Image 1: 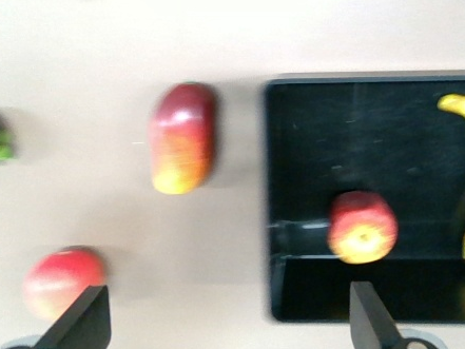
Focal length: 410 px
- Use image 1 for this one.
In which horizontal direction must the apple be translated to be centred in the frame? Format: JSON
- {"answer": "left"}
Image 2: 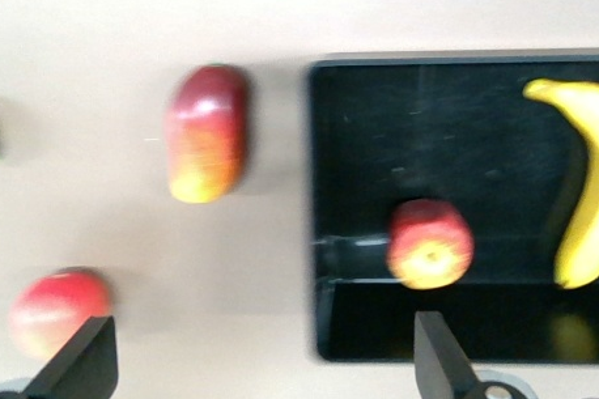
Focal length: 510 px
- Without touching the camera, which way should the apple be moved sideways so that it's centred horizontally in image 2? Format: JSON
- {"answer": "left"}
